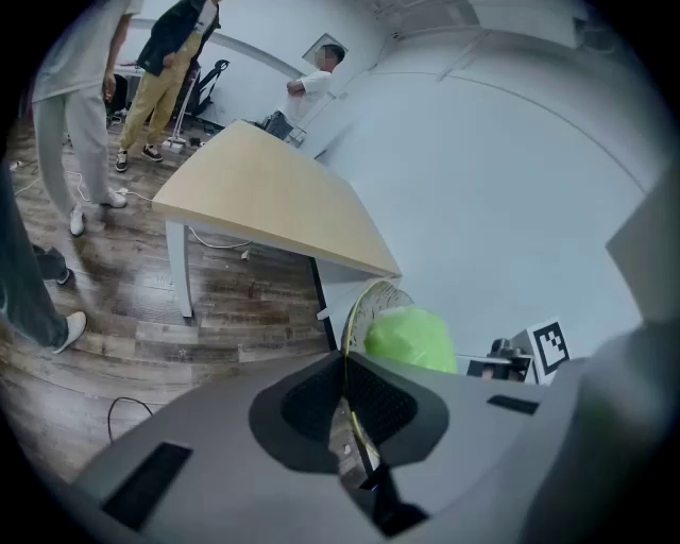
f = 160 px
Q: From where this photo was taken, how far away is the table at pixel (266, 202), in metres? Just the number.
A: 0.445
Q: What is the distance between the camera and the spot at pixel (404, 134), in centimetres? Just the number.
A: 98.0
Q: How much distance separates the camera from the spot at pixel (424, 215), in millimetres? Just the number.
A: 815
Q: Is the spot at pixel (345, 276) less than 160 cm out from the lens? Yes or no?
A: yes
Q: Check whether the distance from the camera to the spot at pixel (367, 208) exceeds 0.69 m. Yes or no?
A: yes
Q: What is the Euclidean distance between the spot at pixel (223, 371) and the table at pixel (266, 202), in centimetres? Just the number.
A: 85.1
